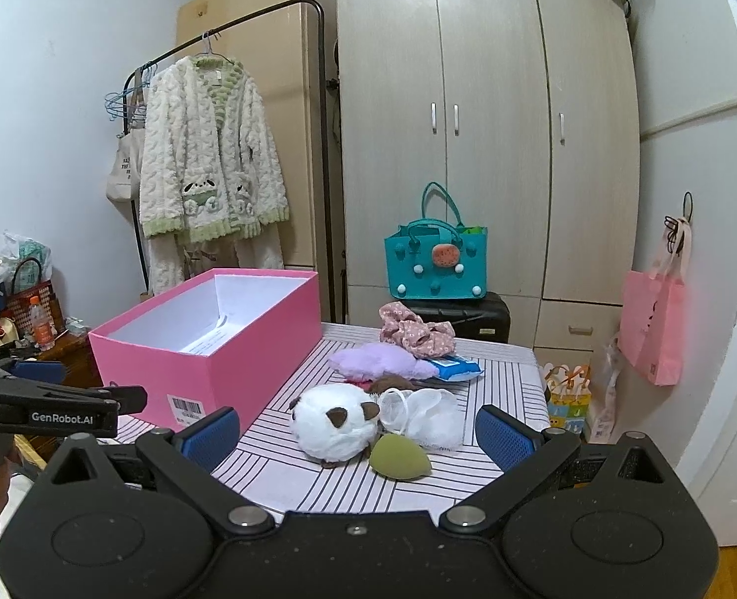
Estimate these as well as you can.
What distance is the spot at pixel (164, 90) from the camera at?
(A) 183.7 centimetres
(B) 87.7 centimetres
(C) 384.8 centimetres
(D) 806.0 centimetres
(B)
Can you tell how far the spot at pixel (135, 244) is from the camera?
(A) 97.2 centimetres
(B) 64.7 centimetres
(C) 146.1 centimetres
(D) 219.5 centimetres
(C)
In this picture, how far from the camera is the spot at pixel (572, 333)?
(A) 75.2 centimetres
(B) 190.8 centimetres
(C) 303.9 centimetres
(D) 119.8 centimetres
(D)
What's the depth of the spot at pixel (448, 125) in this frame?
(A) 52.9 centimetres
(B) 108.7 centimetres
(B)
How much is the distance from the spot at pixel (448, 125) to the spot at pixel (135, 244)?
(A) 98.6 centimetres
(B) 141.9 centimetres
(B)
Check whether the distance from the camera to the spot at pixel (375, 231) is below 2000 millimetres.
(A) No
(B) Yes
(B)
